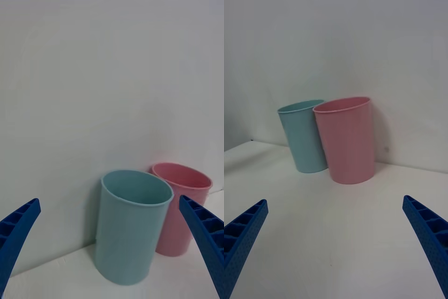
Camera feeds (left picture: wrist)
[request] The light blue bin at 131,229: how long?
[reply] 27 centimetres
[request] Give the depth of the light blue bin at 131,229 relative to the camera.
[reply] 37 centimetres
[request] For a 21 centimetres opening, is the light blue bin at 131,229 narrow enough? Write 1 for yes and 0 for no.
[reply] 1
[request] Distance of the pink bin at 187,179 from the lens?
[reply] 58 centimetres
